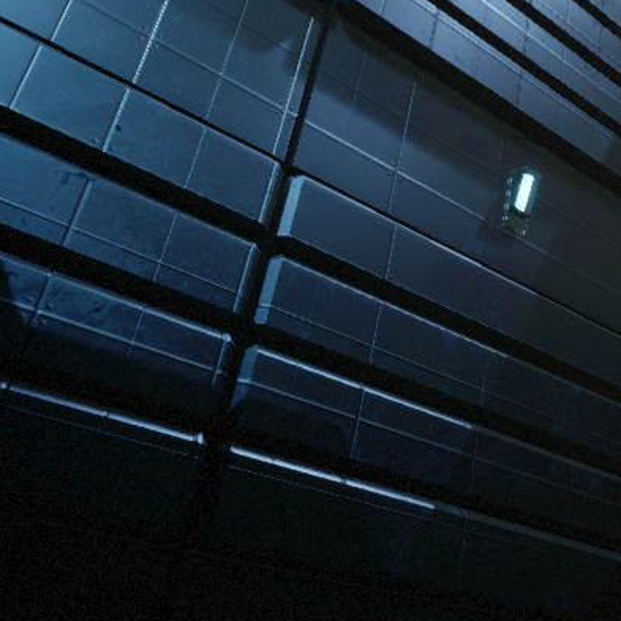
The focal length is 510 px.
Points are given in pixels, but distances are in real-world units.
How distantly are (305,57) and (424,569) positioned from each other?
559 centimetres

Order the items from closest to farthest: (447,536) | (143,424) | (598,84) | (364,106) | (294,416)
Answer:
(143,424)
(294,416)
(447,536)
(364,106)
(598,84)

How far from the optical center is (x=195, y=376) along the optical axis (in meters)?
4.24

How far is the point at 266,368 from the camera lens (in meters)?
4.57

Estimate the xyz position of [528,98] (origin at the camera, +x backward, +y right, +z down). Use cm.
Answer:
(-733, 293, -286)

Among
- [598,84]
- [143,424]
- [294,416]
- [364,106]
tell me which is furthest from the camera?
[598,84]

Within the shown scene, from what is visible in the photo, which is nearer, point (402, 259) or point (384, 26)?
point (402, 259)

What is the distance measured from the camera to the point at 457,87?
22.8 ft

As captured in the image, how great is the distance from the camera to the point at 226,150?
4895 millimetres

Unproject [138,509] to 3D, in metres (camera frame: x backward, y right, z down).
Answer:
(-3.79, -1.36, 1.57)

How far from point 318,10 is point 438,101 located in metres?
1.87

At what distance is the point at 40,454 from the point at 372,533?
3.01 meters

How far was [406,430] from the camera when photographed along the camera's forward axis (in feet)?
16.9

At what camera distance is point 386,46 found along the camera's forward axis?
258 inches

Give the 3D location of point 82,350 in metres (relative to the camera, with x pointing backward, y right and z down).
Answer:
(-3.86, -1.81, 0.32)

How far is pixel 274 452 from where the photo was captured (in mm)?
4649

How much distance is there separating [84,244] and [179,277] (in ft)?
2.67

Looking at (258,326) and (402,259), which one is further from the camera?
(402,259)

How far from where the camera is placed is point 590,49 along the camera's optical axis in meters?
8.33

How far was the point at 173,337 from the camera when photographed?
4.23m

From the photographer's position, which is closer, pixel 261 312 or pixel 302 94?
pixel 261 312

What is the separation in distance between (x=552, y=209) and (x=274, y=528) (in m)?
5.82

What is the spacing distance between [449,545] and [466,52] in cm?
601
